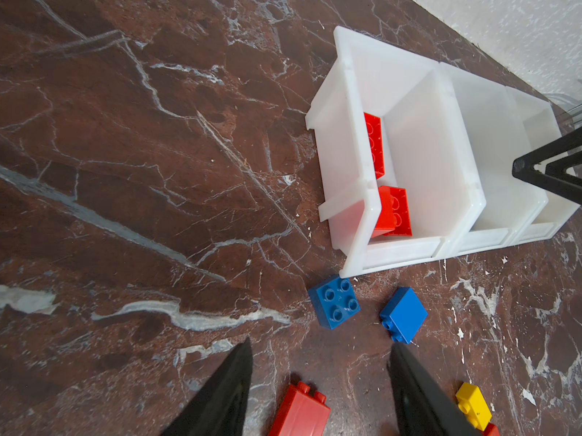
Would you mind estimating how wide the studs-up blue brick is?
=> I'd say 3.6 centimetres.
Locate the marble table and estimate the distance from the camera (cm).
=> 124,189, 17.3 centimetres
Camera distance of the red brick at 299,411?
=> Roughly 17.4 centimetres from the viewpoint.
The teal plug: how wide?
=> I don't see any teal plug in this image.
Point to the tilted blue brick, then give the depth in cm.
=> 402,315, 23.2 centimetres
